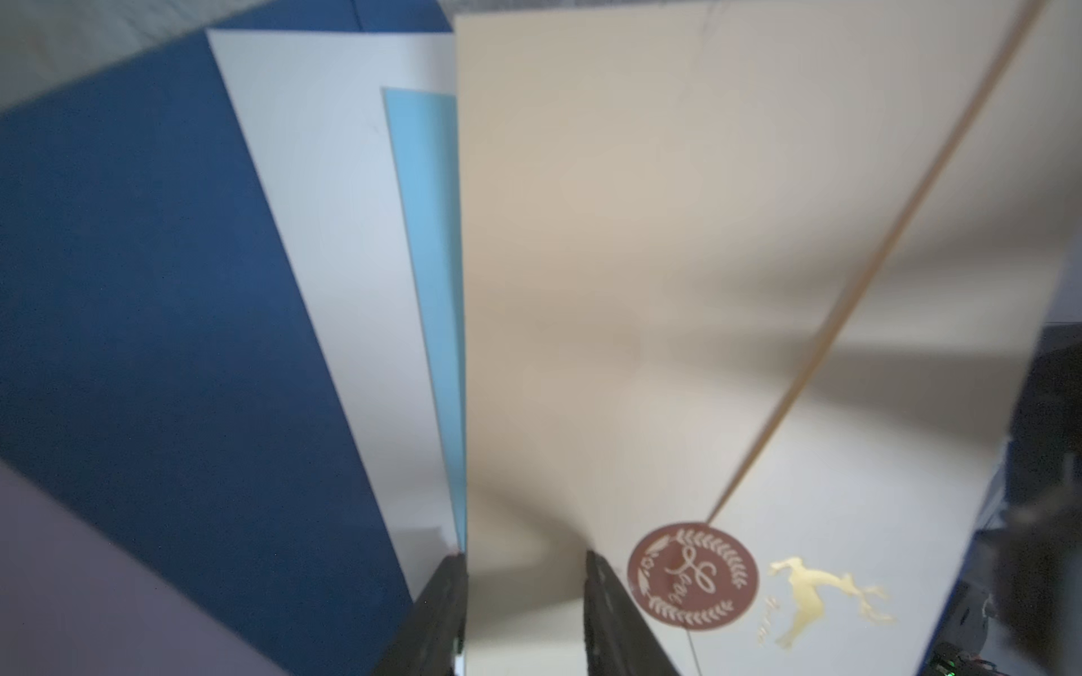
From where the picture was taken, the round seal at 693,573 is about 10.2 cm away.
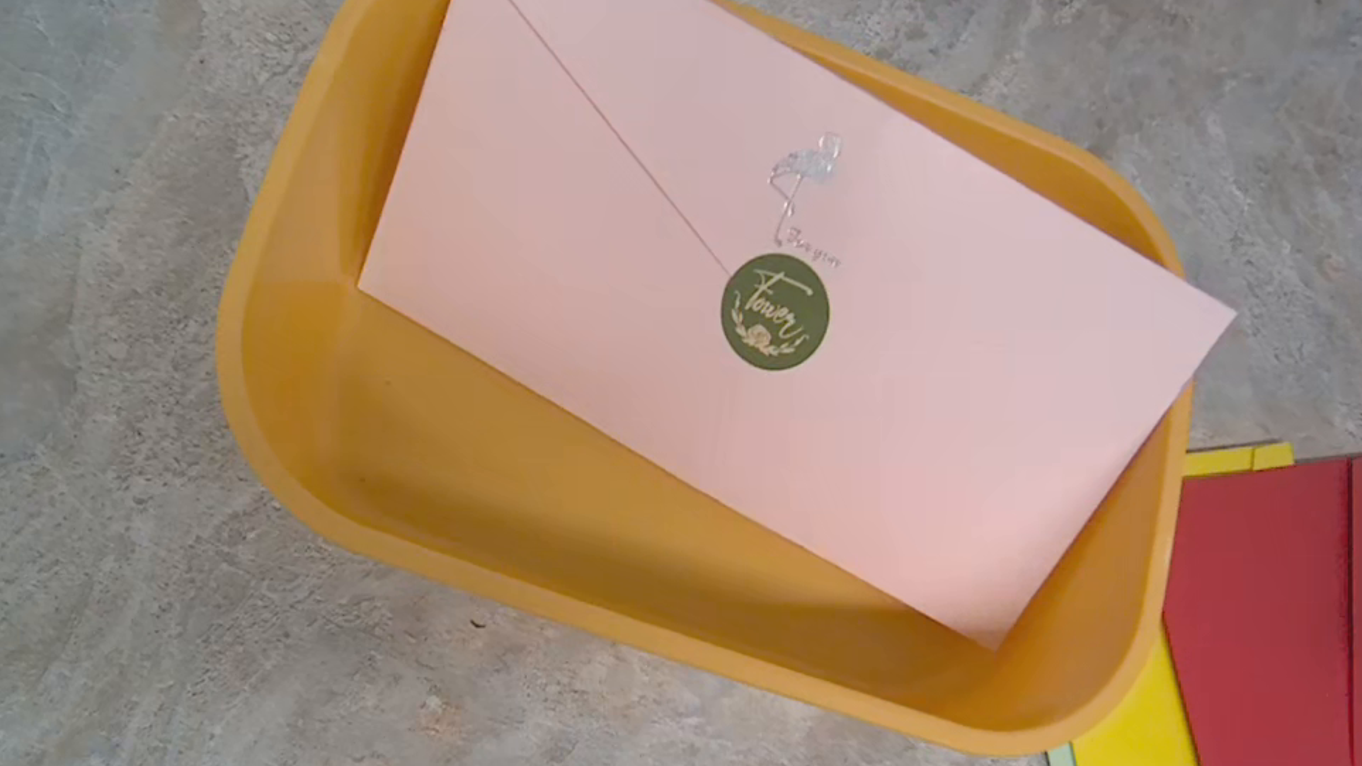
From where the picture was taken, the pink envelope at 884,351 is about 26.3 cm away.
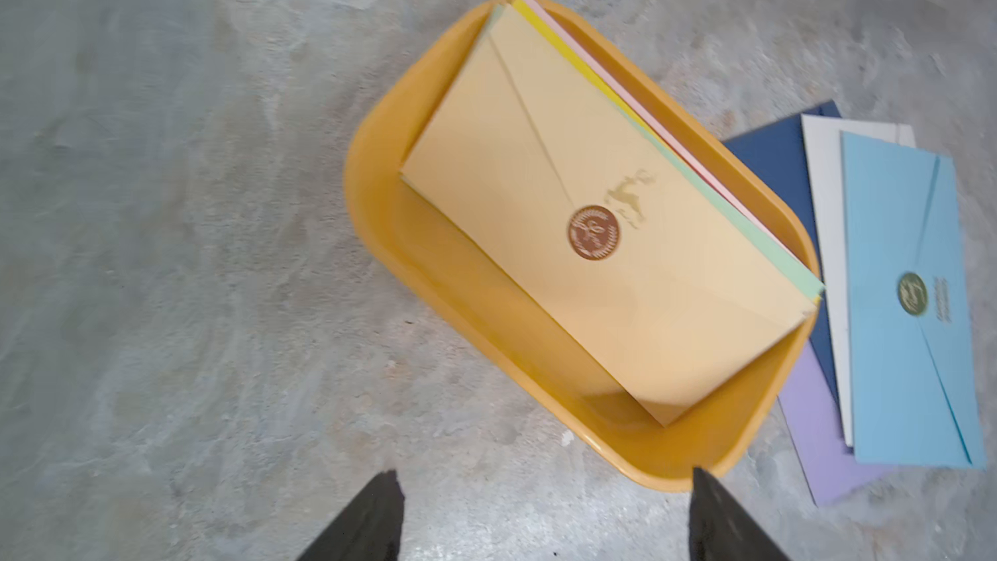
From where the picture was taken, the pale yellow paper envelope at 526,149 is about 24.4 cm away.
